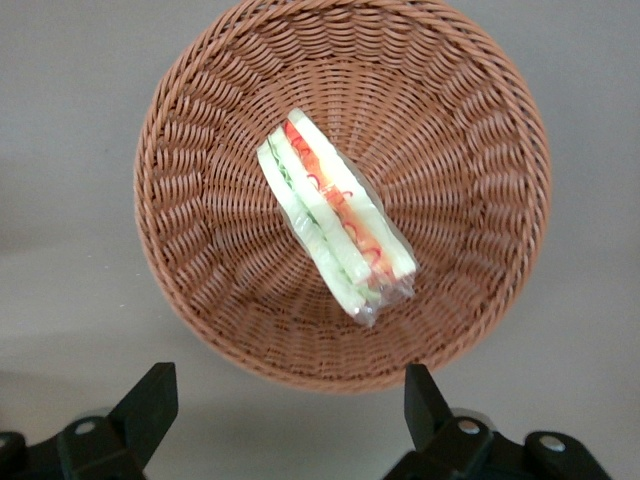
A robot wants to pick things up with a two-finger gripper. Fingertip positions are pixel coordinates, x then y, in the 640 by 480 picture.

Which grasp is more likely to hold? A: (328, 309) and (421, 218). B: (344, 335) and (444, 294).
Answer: A

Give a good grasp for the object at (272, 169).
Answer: [[288, 265], [392, 177]]

